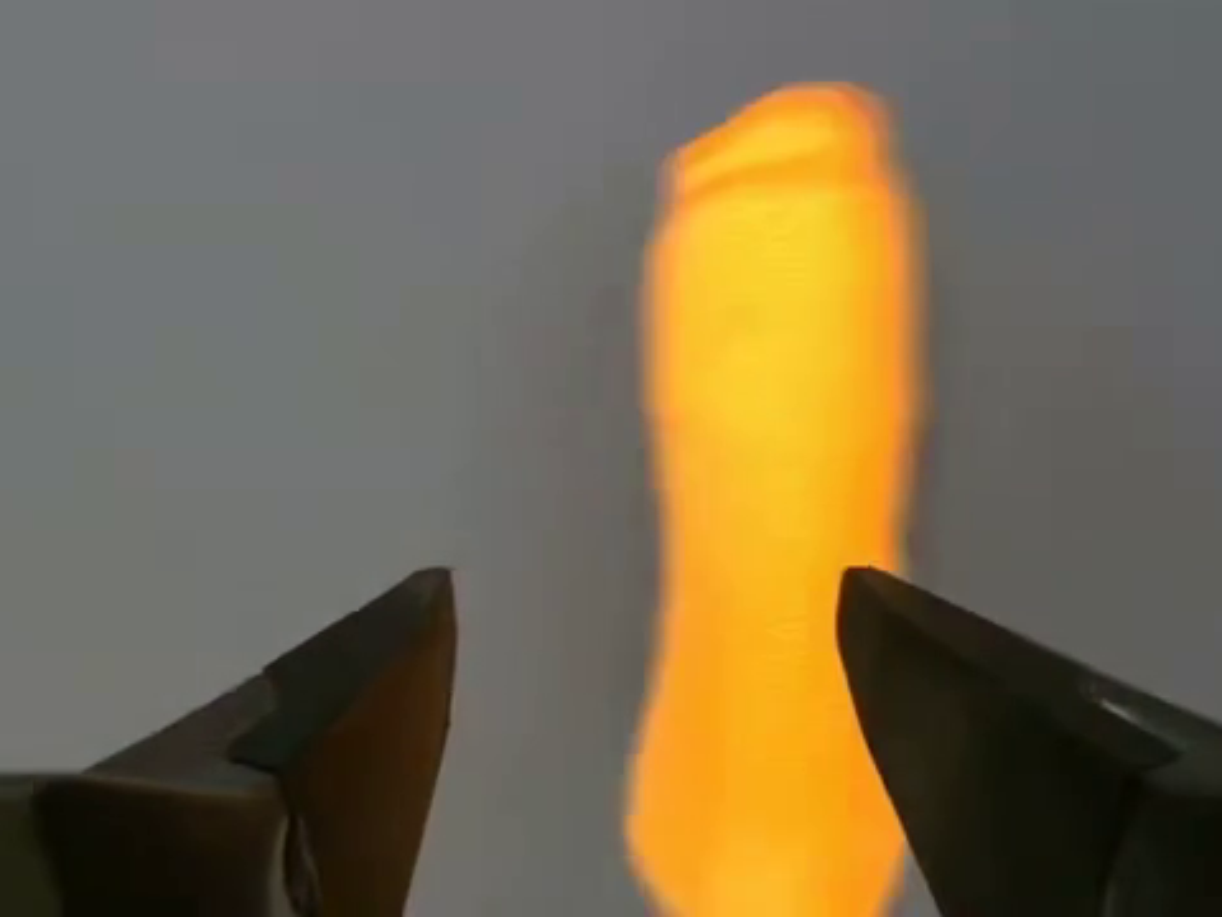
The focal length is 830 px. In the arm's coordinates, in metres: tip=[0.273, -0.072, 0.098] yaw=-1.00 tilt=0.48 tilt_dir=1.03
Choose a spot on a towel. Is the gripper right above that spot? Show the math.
Towel: at (782, 485)
Where the gripper would land: (690, 580)
Gap right in the picture ≈ 0.019 m
Gap up in the picture ≈ 0.020 m
Picture right, in the arm's axes = (cos(yaw), sin(yaw)) = (cos(-1.00), sin(-1.00)) = (0.540, -0.841)
Picture up, in the arm's axes = (-sin(yaw), cos(yaw)) = (0.841, 0.540)
Move = gap right · picture right + gap up · picture up = 0.019 · (0.540, -0.841) + 0.020 · (0.841, 0.540) = (0.027, -0.005) m
New position = tip + move = (0.273, -0.072) + (0.027, -0.005) = (0.300, -0.077) m
Distance to move = √(0.027² + (-0.005)²) = 0.027 m
Lined up (within 0.02 m)? 0.027 ≥ 0.02, so no
